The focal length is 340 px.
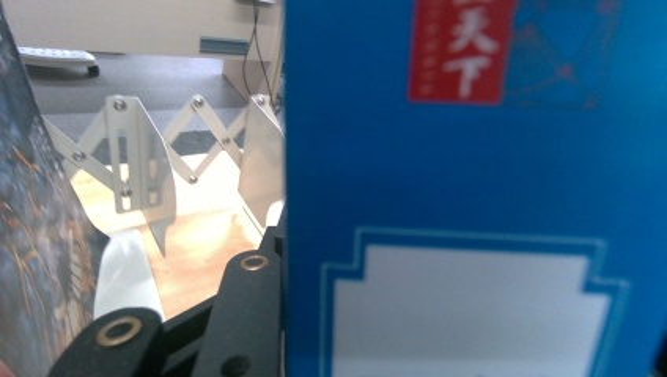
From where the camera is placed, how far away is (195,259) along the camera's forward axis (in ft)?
1.202

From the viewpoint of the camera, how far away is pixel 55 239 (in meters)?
0.240

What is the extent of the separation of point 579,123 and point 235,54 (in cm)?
169.1

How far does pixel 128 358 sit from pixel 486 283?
0.060 meters

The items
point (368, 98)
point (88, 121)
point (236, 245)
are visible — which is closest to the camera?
point (368, 98)

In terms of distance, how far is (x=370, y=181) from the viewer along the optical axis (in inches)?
2.00

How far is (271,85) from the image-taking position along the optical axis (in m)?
1.793

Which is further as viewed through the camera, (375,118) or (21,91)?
(21,91)

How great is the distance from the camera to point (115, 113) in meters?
0.293

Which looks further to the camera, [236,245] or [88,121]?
[88,121]

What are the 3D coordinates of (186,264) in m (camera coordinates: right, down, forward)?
(-0.156, 0.080, 0.359)

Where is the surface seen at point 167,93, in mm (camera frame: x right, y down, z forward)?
(-872, -498, 1776)

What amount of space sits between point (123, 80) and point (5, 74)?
6.029 ft

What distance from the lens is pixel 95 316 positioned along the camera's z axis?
29.2cm

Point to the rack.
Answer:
[169, 157]

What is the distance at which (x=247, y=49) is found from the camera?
156.8 centimetres

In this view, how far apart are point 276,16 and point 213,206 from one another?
53.63 inches

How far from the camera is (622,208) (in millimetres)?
49
